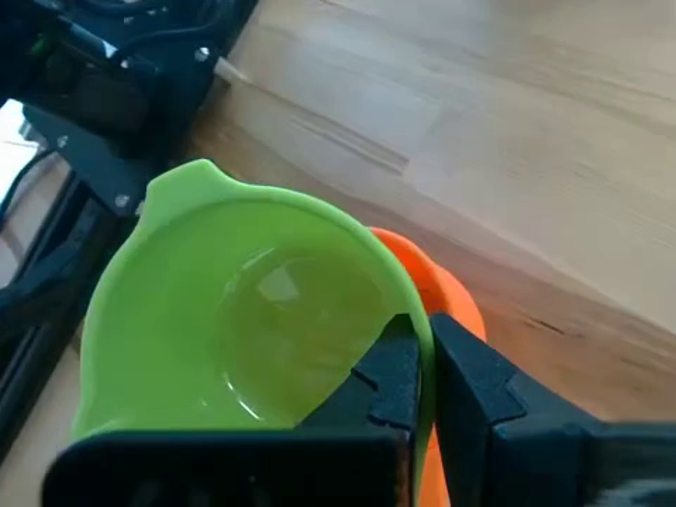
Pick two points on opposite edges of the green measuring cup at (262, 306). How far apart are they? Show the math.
Physical size ≈ 7.5 cm
Edges: (94, 297), (425, 316)
Apparent size = √((425 - 94)² + (316 - 297)²) = 332 px
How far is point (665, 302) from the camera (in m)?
0.163
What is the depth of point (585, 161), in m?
0.186
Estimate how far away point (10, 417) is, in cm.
33.1
